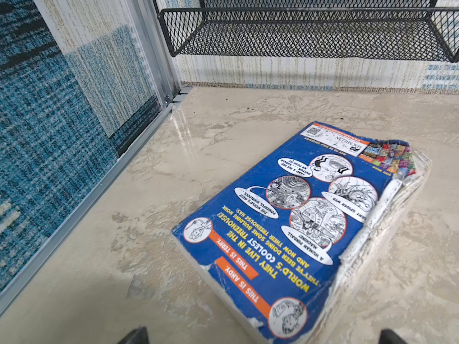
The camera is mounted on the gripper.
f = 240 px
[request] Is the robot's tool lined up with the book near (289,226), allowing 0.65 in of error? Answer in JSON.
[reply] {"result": false}
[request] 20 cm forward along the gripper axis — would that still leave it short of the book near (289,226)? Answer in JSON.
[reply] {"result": false}
